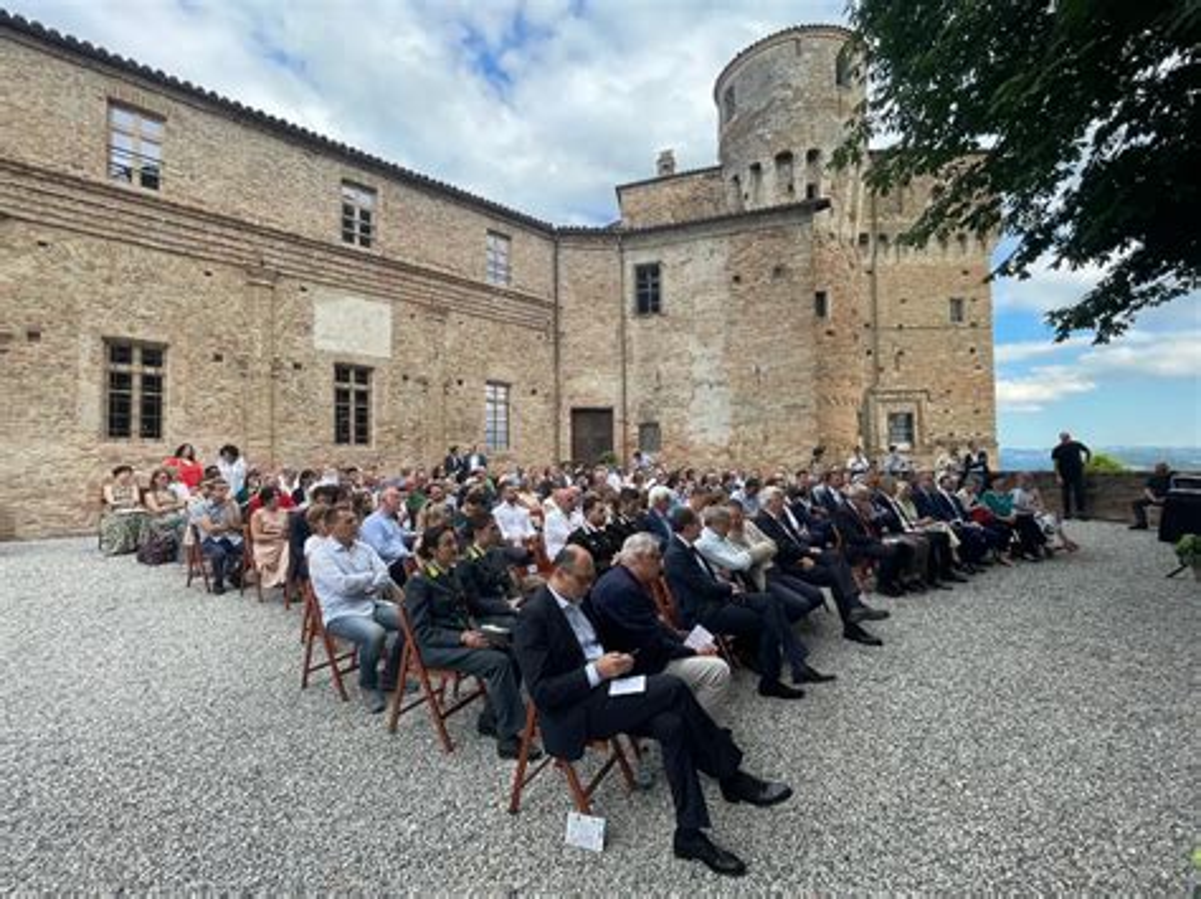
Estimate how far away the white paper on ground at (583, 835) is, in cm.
268.9
